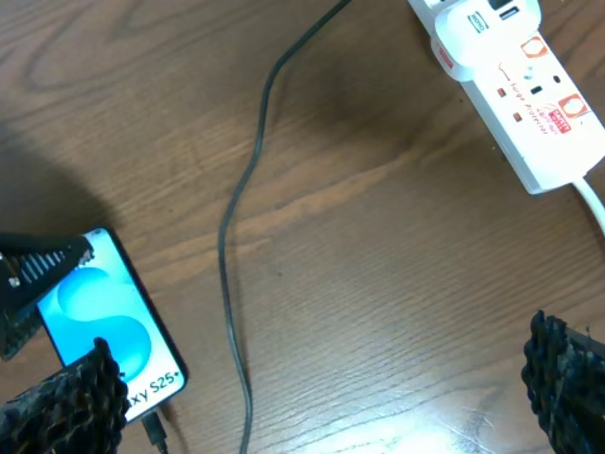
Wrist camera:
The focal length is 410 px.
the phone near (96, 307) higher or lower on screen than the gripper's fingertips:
higher
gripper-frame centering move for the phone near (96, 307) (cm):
18.1 to the left, then 13.4 down
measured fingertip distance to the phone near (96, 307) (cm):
30.8
